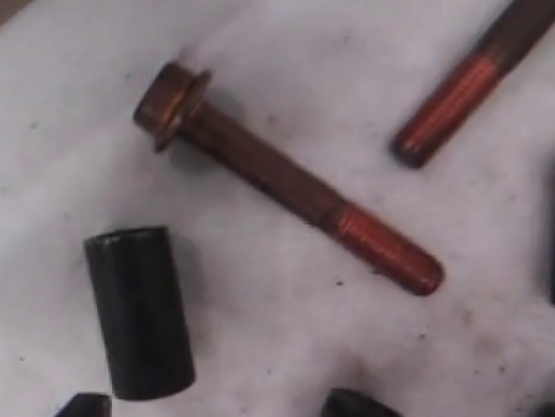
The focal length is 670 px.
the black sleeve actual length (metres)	0.035
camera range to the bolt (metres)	0.143
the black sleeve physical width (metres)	0.018
